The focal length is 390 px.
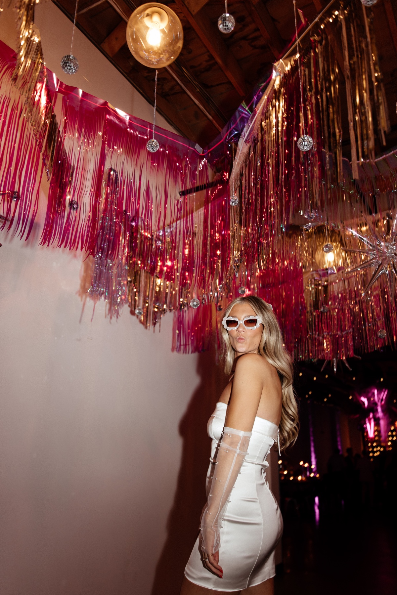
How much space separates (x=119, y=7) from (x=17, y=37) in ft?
5.82

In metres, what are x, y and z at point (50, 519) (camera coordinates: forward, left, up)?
(2.08, 0.79, -1.18)

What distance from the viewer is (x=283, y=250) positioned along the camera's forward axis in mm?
3004

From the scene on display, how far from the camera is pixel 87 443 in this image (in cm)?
239

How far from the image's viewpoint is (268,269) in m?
3.22

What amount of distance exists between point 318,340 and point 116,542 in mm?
2304

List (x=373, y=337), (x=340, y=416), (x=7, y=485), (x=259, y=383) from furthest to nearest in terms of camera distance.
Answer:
1. (x=340, y=416)
2. (x=373, y=337)
3. (x=7, y=485)
4. (x=259, y=383)

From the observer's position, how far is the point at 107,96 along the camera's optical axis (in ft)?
9.92

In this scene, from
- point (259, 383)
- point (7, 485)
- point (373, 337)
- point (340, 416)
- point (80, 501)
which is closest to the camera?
point (259, 383)

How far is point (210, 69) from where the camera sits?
335cm

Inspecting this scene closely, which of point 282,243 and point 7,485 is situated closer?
point 7,485

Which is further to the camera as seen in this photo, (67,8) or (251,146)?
(67,8)

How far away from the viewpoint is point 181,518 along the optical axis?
305 centimetres

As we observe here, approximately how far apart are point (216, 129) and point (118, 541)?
3.61 m

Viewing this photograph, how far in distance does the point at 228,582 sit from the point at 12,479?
1240 millimetres

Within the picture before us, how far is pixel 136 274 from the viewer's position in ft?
8.83

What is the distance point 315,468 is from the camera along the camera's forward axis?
486 inches

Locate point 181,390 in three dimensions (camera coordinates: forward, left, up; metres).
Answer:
(3.34, 0.14, -0.79)

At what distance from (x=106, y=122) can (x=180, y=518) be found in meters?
2.83

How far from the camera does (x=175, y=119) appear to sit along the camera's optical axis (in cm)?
381

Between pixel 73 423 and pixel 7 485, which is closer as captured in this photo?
pixel 7 485

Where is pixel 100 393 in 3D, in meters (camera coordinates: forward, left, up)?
(2.57, 0.64, -0.63)

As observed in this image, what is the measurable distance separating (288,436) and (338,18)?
1.55m
